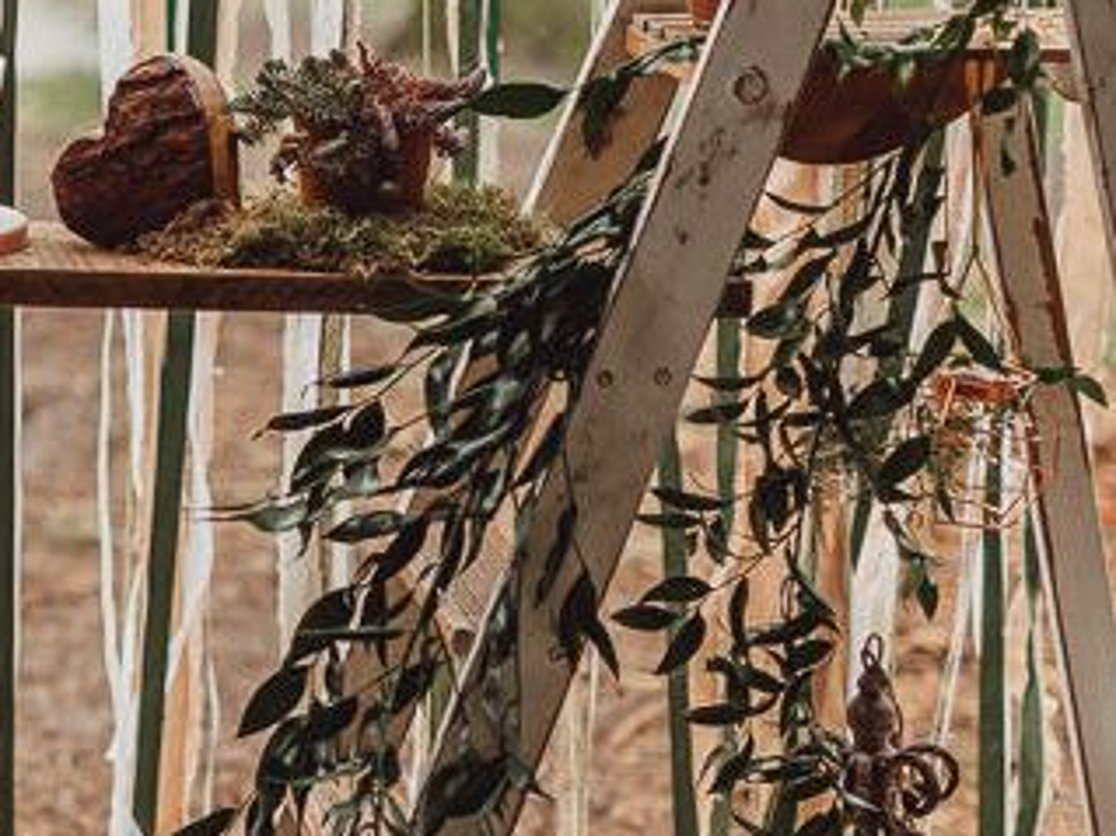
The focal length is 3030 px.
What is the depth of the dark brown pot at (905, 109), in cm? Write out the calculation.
Endpoints: (795, 97), (993, 93)
Actual span ≈ 11.8 cm
Span in the image = sqrt((993 - 795)^2 + (97 - 93)^2) = 198 px
Depth = focal length * actual span / span in the image = 3030 * 11.8 / 198 = 180.6 cm
